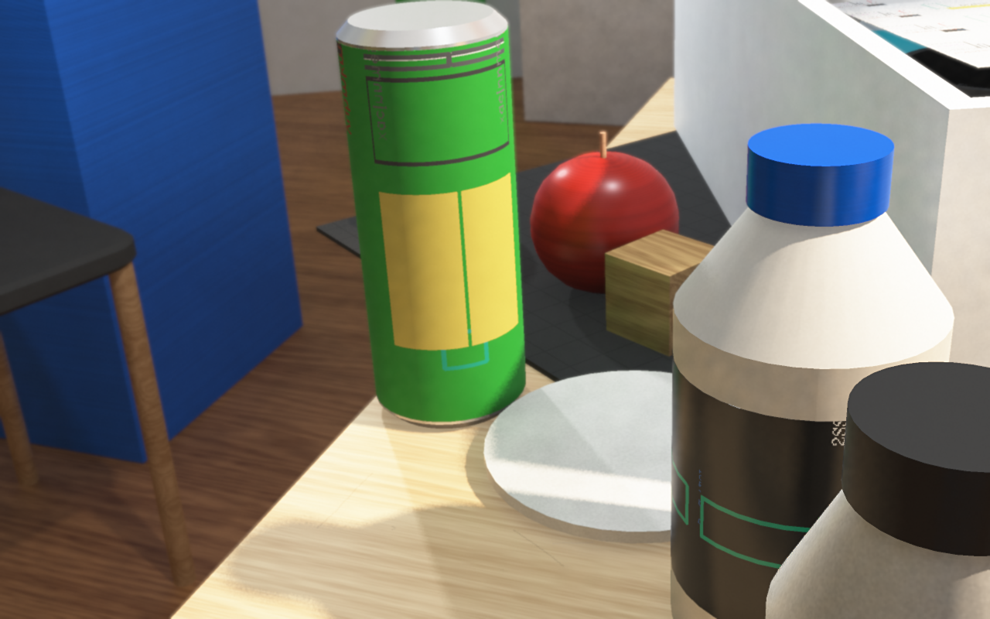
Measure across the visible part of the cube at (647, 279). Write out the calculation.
Physical size: about 4.4 cm
Edge pixels: (625, 337), (667, 231)
Size in pixels = sqrt((667 - 625)^2 + (337 - 231)^2) = 114 px
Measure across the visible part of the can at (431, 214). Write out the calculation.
Physical size: about 5.1 cm
Edge pixels: (357, 223), (517, 205)
Size in pixels = sqrt((517 - 357)^2 + (223 - 205)^2) = 161 px
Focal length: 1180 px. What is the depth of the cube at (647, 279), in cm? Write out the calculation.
Depth = focal length * physical size / size in pixels = 1180 * 4.4 / 114 = 45.5 cm
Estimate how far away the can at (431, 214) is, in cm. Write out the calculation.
Depth = focal length * physical size / size in pixels = 1180 * 5.1 / 161 = 37.4 cm
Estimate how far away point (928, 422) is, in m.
0.160
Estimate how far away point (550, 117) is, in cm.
321.7
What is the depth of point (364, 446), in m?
0.390
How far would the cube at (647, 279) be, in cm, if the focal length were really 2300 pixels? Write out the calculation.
Depth = focal length * physical size / size in pixels = 2300 * 4.4 / 114 = 88.8 cm
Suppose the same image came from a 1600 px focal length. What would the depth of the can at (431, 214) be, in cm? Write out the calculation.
Depth = focal length * physical size / size in pixels = 1600 * 5.1 / 161 = 50.7 cm
